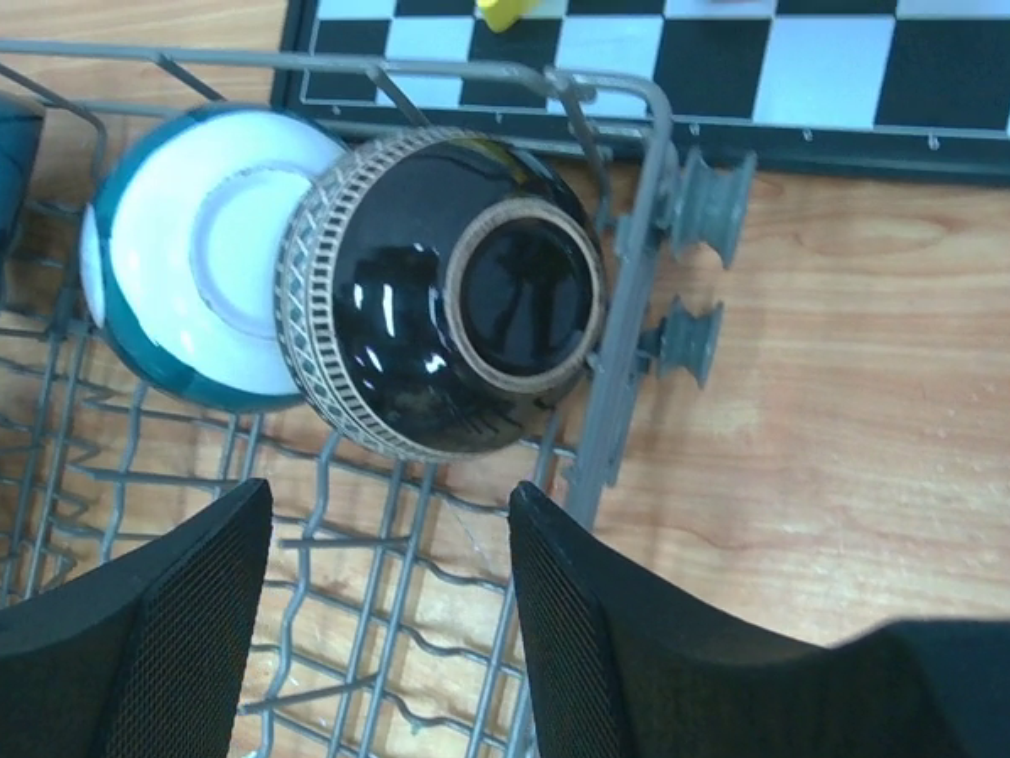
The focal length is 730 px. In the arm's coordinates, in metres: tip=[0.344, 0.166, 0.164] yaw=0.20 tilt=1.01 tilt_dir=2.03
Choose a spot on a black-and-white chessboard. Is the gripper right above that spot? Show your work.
Black-and-white chessboard: pixel (973, 92)
Where the gripper would land: (542, 485)
Gap right in the image: about 0.140 m
Gap up in the image: about 0.122 m
Image right, in the arm's axes = (cos(yaw), sin(yaw)) = (cos(0.20), sin(0.20)) = (0.980, 0.199)
Image up, in the arm's axes = (-sin(yaw), cos(yaw)) = (-0.199, 0.980)
Move = gap right * image right + gap up * image up = 0.140 * (0.980, 0.199) + 0.122 * (-0.199, 0.980) = (0.113, 0.147) m
Goal = tip + move = (0.344, 0.166) + (0.113, 0.147) = (0.457, 0.313) m
Length of the move = sqrt(0.113^2 + 0.147^2) = 0.185 m
Lined up (within 0.02 m)? 0.185 >= 0.02, so no
